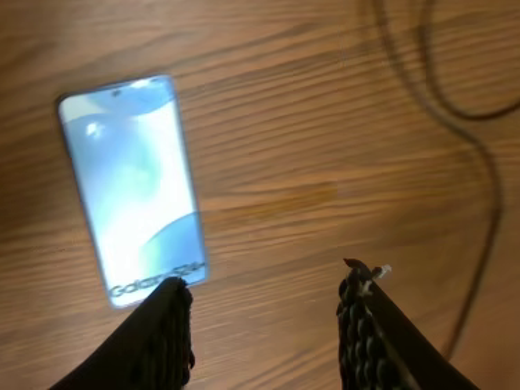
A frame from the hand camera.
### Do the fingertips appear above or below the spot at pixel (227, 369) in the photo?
Above

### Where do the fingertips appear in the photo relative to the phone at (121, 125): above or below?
Below

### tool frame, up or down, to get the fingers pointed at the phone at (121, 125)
Down

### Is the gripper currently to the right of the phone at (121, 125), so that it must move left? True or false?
True

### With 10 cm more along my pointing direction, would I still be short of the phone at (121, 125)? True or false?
True

